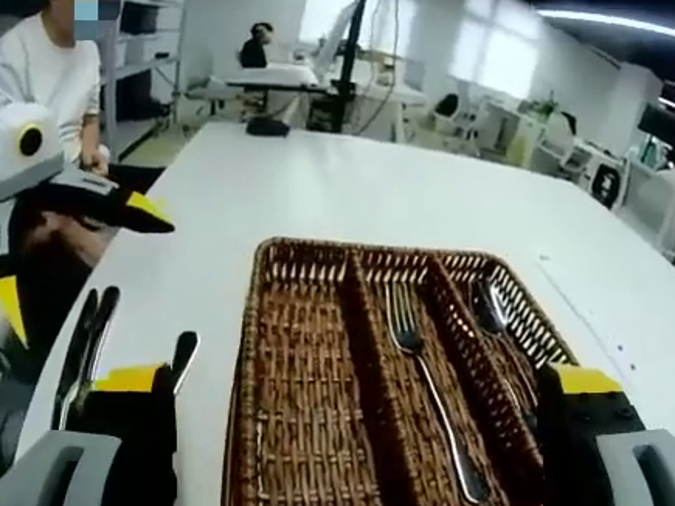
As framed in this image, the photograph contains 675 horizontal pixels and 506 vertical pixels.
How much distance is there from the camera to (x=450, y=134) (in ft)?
12.11

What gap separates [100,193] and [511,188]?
0.80 m

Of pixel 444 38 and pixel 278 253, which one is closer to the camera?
pixel 278 253

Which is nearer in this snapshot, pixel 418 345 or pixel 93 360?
pixel 93 360

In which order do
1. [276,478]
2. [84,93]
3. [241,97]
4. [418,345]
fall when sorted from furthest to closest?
[241,97], [84,93], [418,345], [276,478]

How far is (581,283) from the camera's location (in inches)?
16.10

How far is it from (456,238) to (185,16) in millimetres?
3740

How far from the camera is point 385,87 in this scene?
212.3 cm

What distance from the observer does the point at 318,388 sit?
8.90 inches

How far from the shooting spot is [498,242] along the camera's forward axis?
1.532 feet

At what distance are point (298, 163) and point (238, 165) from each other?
0.369 feet

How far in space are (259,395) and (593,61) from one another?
18.401ft

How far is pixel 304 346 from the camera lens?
10.10 inches

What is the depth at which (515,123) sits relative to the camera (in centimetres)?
330.1

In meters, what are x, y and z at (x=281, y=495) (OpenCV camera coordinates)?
(-0.035, 0.147, 0.155)

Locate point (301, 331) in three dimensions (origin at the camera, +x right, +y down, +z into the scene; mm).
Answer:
(-30, 66, 269)

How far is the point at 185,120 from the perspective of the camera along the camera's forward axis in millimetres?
2906

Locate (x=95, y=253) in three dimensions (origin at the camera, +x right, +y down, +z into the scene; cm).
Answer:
(-57.8, 1.3, 62.6)

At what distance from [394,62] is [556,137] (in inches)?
71.59

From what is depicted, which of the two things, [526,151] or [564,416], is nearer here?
[564,416]

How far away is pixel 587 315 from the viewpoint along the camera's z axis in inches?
13.51

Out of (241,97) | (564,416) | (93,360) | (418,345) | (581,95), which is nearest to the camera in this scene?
(564,416)

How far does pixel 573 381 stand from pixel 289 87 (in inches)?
33.83
